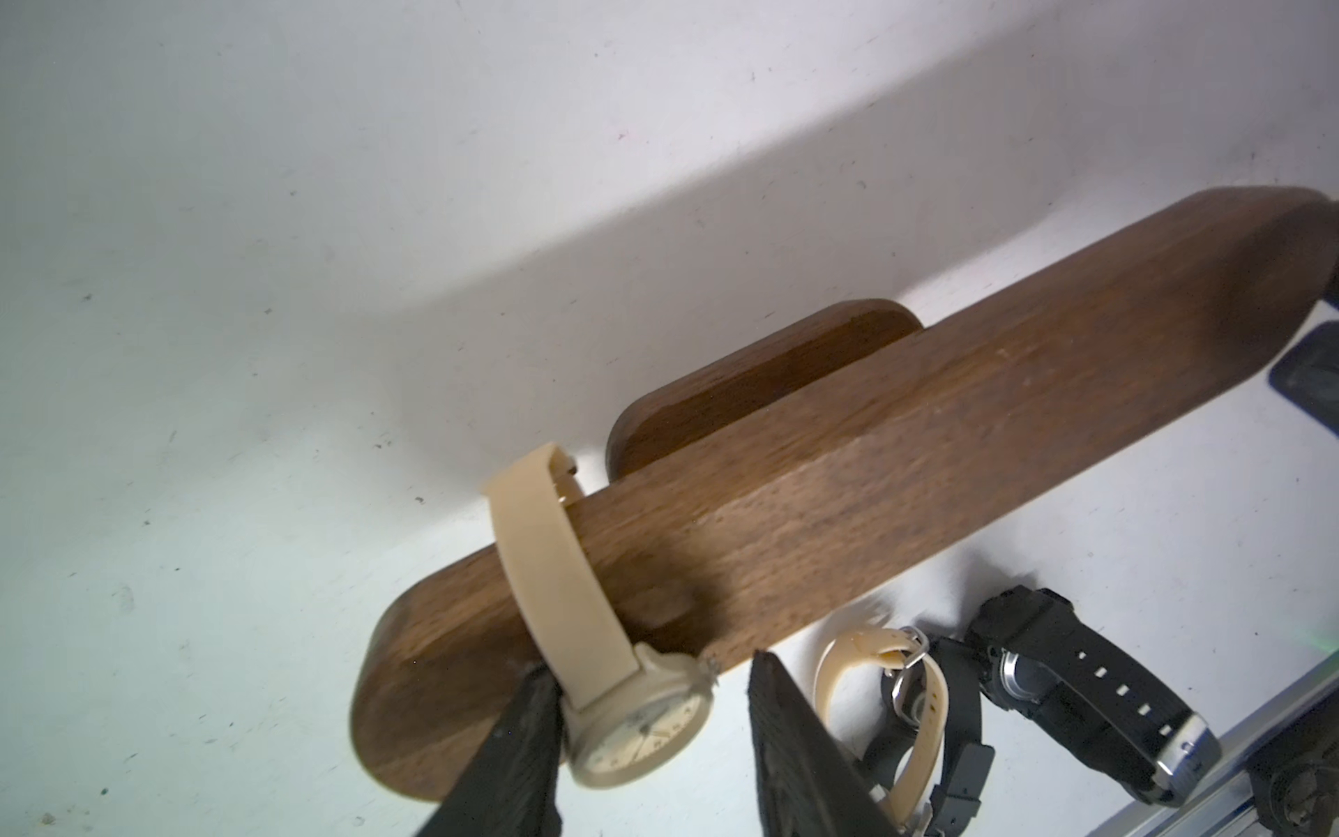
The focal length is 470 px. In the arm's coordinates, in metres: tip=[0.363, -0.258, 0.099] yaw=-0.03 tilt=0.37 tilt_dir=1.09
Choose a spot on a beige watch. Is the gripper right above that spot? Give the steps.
Beige watch: pixel (638, 717)
Going straight down, the gripper lands at: (662, 678)
Gap right in the image ≈ -0.006 m
Gap up in the image ≈ 0.004 m
Image right, in the arm's axes = (cos(yaw), sin(yaw)) = (cos(-0.03), sin(-0.03)) = (1.000, -0.030)
Image up, in the arm's axes = (-sin(yaw), cos(yaw)) = (0.030, 1.000)
Move = gap right × image right + gap up × image up = -0.006 × (1.000, -0.030) + 0.004 × (0.030, 1.000) = (-0.006, 0.004) m
Target = tip + move = (0.363, -0.258) + (-0.006, 0.004) = (0.357, -0.254) m
Length of the move = √((-0.006)² + 0.004²) = 0.007 m
Lined up (within 0.02 m)? 0.007 < 0.02, so yes
